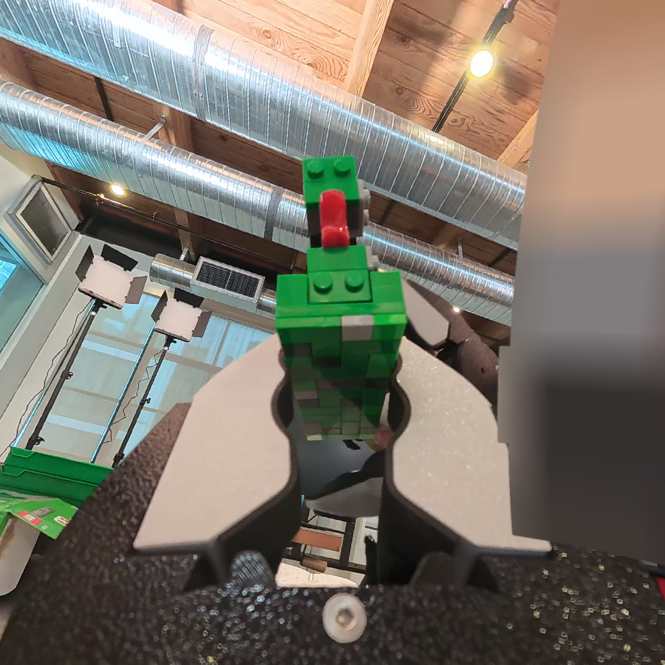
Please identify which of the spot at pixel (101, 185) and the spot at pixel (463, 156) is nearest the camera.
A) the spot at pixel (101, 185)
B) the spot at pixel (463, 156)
B

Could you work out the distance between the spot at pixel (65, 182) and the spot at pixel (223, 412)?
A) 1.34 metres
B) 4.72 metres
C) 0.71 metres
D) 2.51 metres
B

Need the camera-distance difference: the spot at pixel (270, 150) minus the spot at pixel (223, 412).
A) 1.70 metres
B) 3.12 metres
B

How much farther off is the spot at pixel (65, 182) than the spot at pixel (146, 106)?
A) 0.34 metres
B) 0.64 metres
B

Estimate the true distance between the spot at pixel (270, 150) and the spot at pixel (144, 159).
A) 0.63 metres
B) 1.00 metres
B

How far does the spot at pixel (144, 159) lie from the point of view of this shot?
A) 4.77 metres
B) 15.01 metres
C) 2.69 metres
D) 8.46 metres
C

